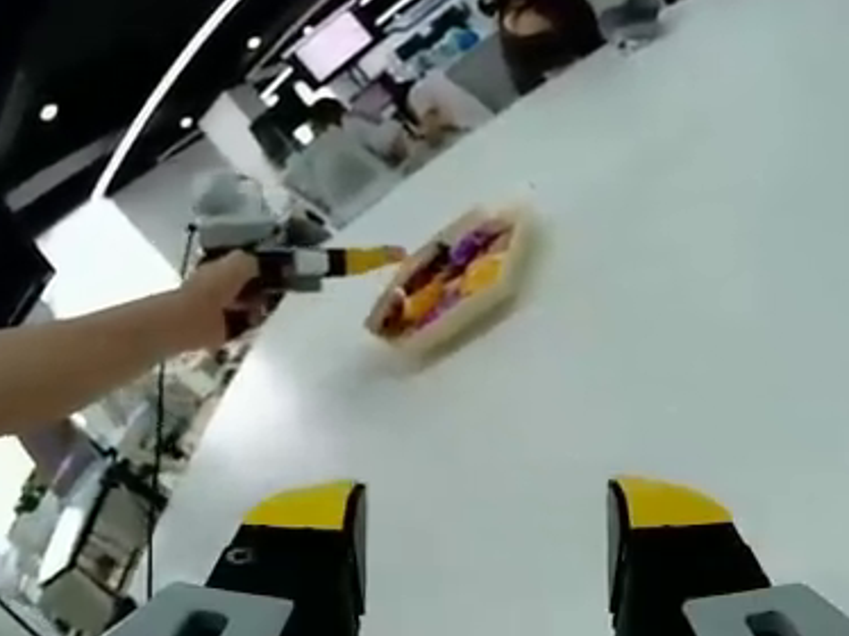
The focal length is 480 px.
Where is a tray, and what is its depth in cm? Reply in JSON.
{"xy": [484, 294], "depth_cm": 40.7}
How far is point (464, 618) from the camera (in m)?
0.198
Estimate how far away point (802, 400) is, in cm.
17.9
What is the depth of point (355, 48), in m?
2.762
